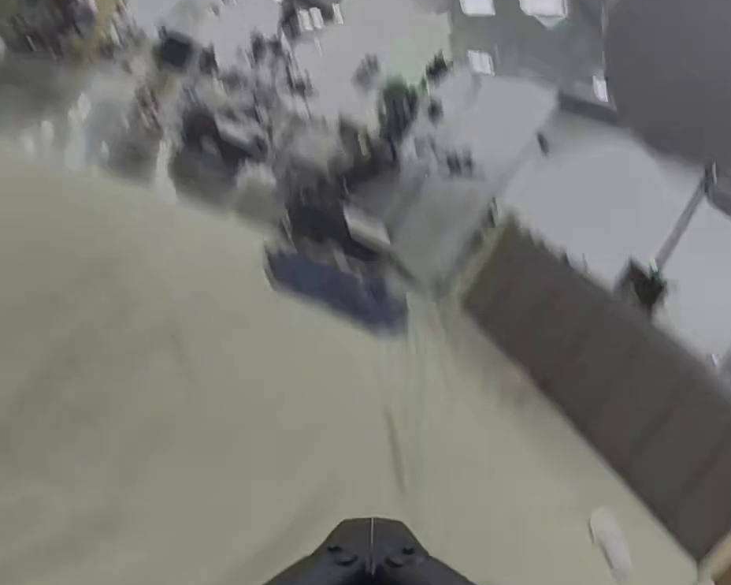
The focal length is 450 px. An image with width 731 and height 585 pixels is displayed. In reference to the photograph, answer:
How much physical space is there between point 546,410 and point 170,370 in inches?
37.29

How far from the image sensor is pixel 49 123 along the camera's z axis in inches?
101.17

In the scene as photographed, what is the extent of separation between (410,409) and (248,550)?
1.386ft

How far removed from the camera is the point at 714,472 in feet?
2.446

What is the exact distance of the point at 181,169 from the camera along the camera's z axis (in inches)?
126.27

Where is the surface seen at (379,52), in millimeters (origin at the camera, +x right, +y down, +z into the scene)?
(177, -3406, 5796)

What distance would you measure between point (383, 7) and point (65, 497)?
6.766 metres

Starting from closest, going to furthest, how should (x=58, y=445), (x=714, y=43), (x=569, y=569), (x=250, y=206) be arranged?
1. (x=58, y=445)
2. (x=569, y=569)
3. (x=714, y=43)
4. (x=250, y=206)

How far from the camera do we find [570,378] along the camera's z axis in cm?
112.7

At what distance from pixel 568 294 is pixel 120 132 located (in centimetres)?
359.8

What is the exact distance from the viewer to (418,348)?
1000 mm

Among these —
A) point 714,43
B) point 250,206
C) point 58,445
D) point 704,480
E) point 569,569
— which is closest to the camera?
point 58,445

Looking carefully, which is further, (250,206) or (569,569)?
(250,206)

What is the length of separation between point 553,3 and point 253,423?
9.139 meters

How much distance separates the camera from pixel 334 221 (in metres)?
2.743

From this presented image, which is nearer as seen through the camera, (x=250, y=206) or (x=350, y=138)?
(x=250, y=206)

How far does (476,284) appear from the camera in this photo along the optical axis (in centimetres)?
151.1

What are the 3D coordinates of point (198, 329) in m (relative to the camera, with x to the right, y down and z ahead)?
(-0.231, 0.049, 0.591)

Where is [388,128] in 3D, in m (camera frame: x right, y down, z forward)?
(0.148, -1.078, 2.829)

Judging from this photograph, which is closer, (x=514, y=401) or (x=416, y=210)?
(x=514, y=401)

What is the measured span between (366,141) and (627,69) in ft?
6.158

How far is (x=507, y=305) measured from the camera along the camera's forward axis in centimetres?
137.7

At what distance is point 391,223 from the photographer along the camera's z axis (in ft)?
13.268
